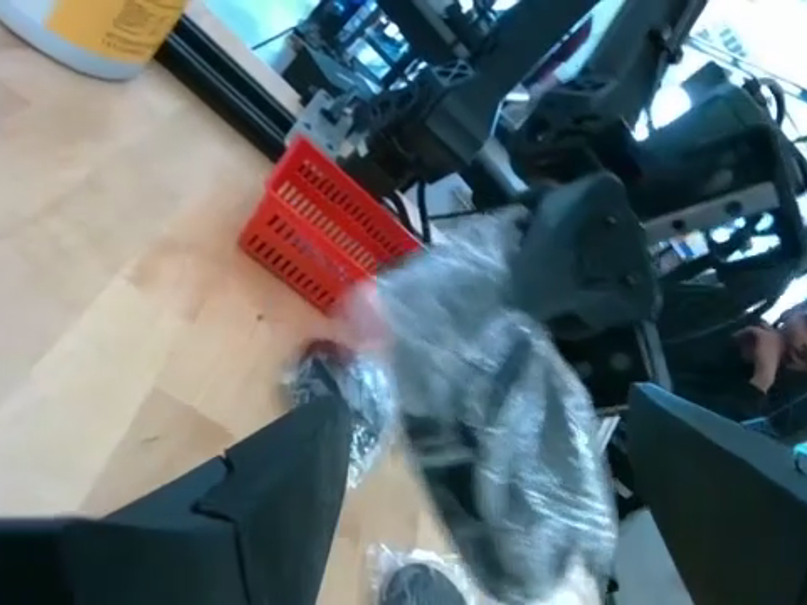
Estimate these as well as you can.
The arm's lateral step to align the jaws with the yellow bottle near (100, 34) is 23.1 cm left.
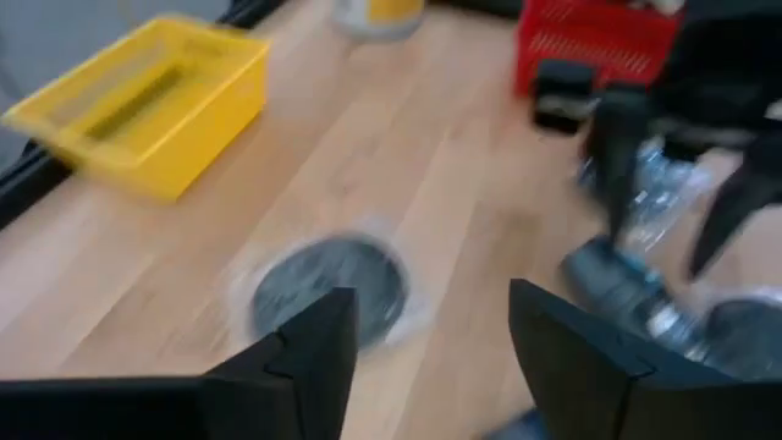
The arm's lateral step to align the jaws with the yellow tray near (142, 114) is 22.9 cm left.
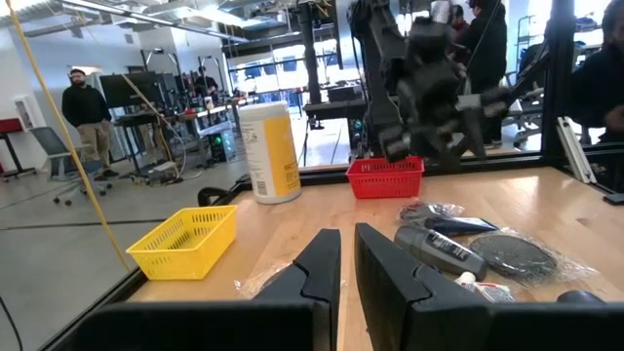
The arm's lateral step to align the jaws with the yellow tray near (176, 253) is 20.0 cm left.
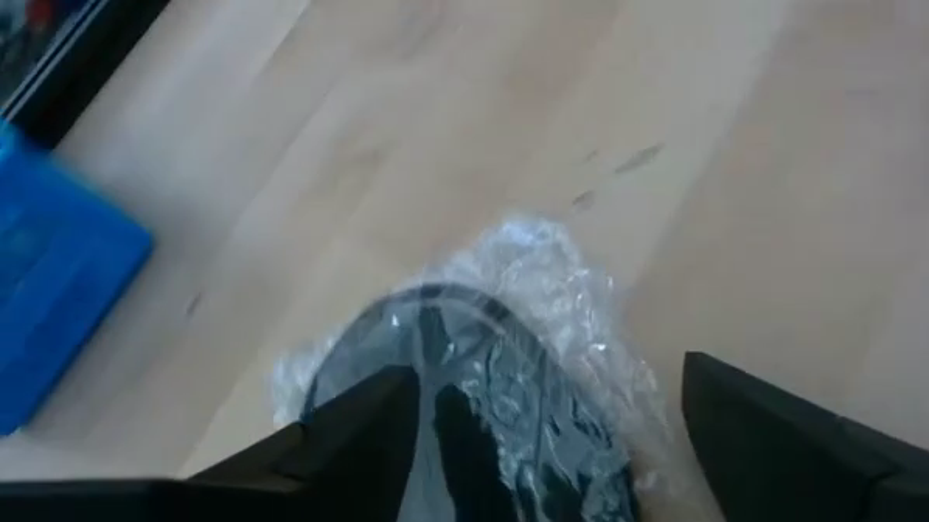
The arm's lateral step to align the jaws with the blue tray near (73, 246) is 16.0 cm left.
